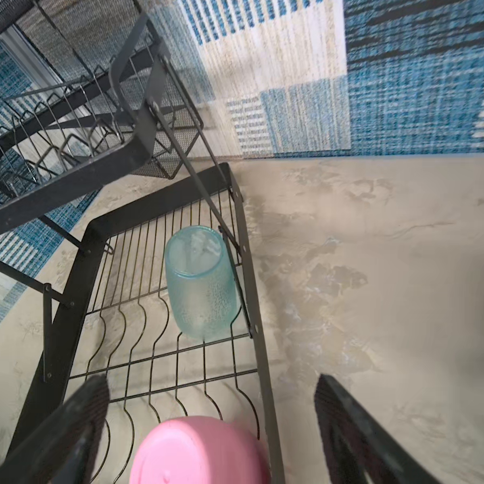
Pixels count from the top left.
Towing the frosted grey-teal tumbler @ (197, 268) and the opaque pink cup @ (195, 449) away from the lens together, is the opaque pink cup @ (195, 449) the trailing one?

Yes

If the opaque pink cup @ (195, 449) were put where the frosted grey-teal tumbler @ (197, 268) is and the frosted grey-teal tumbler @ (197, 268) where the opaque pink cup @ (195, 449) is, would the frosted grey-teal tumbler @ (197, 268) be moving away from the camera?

No

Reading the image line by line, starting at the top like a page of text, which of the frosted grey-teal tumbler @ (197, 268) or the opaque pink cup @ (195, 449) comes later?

The opaque pink cup

